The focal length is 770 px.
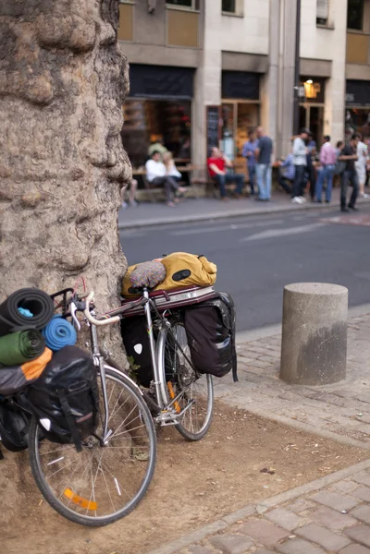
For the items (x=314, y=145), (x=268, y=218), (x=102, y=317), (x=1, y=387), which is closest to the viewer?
(x=1, y=387)

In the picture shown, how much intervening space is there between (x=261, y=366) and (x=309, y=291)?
2.91 ft

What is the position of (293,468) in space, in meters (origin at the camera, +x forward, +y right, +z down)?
(4.42, 0.62, 1.10)

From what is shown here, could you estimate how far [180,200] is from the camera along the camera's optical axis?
22312 mm

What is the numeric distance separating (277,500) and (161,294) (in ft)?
4.27

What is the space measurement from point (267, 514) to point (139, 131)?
65.5 feet

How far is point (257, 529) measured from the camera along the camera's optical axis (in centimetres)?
364

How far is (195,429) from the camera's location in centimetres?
485

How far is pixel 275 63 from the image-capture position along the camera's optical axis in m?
25.8

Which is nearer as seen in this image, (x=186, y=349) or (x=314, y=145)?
(x=186, y=349)

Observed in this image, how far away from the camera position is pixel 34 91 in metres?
3.95

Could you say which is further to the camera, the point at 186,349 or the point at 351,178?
the point at 351,178

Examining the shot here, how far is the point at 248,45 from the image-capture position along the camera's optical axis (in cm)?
2508

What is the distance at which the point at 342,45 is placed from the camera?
29.0 meters

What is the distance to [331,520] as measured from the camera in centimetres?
371

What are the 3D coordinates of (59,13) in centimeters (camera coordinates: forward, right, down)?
(398, -64, -136)

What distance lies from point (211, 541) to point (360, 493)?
2.92ft

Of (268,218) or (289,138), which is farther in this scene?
(289,138)

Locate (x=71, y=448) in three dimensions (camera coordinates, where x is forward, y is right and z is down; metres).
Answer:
(4.01, -0.59, 0.89)

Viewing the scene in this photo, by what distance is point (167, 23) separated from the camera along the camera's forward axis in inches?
900

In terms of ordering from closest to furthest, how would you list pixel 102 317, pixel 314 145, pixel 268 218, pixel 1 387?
pixel 1 387
pixel 102 317
pixel 268 218
pixel 314 145

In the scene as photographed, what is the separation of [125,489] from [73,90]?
2124 mm

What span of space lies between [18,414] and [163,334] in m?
1.11
